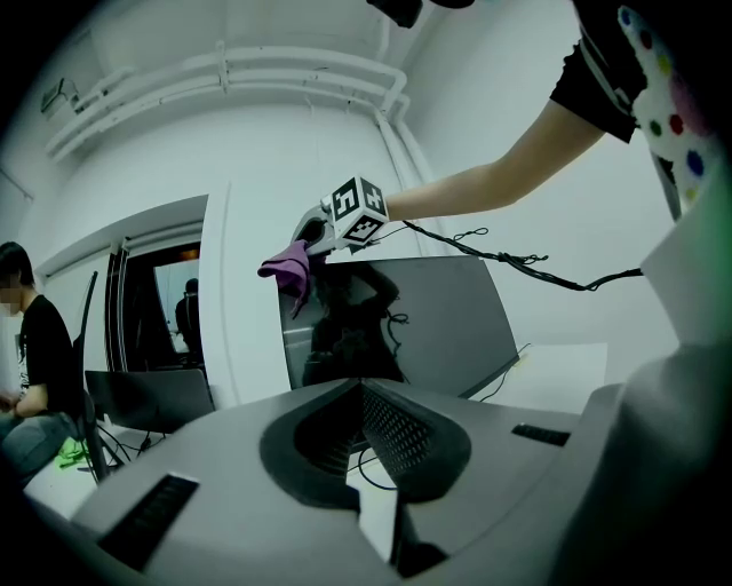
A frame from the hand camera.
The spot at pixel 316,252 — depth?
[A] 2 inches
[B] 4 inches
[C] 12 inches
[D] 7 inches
C
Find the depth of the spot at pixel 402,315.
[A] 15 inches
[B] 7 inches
A
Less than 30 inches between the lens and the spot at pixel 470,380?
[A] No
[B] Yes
B
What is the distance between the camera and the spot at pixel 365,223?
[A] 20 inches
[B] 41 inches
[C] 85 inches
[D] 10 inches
D
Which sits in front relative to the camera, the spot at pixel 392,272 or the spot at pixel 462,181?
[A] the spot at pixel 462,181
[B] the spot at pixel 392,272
A
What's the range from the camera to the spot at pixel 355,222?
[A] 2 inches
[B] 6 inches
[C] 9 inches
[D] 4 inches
C
